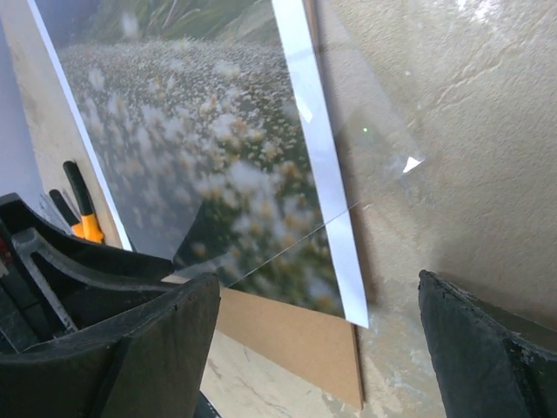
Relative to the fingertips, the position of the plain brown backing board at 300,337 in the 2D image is lower.
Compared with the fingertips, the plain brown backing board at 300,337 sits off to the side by 1.1 cm left.
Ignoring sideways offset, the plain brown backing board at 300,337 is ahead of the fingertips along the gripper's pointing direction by 1.9 cm.
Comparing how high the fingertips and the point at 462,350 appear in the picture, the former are higher.
